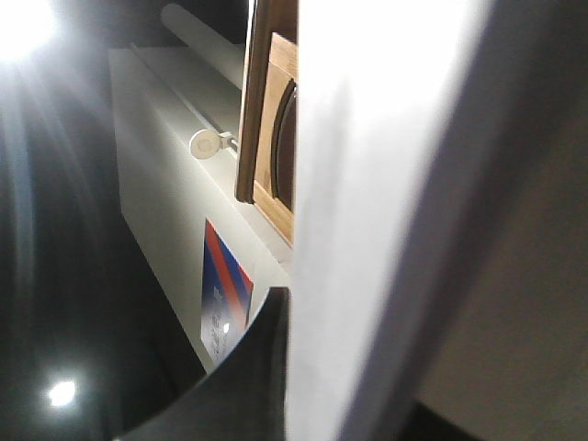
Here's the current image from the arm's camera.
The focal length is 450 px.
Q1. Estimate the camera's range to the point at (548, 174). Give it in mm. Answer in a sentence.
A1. The picture puts the point at (548, 174) at a depth of 146mm.

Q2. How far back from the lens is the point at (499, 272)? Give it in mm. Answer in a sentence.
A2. In this image, the depth of the point at (499, 272) is roughly 170mm.

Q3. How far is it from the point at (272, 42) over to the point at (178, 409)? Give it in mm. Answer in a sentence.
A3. From the point at (272, 42) to the point at (178, 409) it is 928mm.

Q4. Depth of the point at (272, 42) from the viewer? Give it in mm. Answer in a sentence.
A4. From the viewpoint of this photo, the point at (272, 42) is 920mm away.

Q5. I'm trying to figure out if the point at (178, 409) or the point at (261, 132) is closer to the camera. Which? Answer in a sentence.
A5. The point at (178, 409) and the point at (261, 132) differ in depth, and the closer of them is the point at (178, 409).

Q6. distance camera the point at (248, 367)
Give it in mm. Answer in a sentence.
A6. By my estimate, the point at (248, 367) is 79mm from the camera.

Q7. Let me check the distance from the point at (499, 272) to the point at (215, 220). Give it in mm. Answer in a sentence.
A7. The vector from the point at (499, 272) to the point at (215, 220) has a length of 1384mm.

